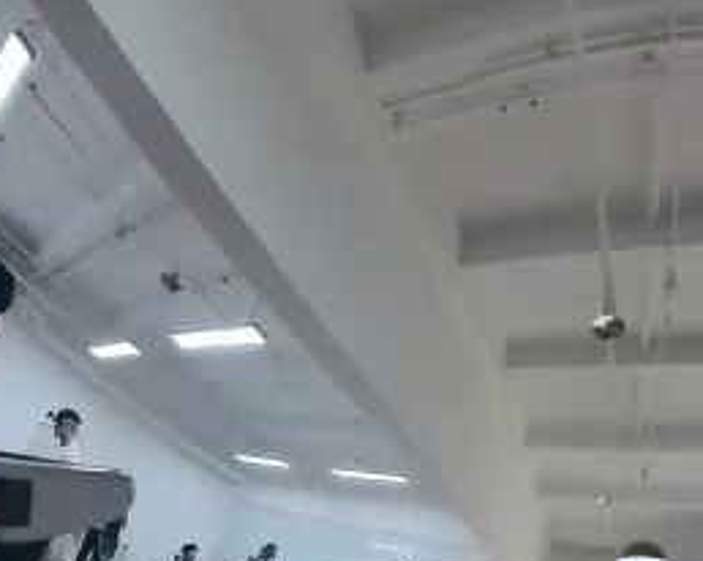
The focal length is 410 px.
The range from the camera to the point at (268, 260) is 5.1 feet.
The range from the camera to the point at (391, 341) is 7.2 feet.
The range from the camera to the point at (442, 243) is 9.7 feet.
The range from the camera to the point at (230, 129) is 4.7 feet.
